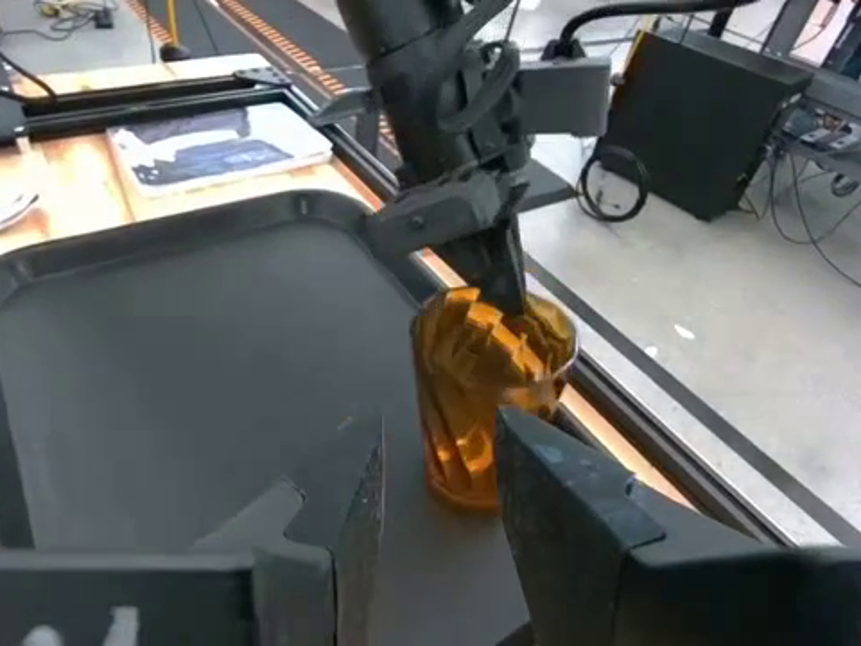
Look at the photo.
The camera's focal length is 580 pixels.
Q: Gripper needs to go left or right to reach the cup?
A: right
Q: Where along the depth axis is the cup, counting from the camera, in centimetres?
A: That's 30 centimeters.
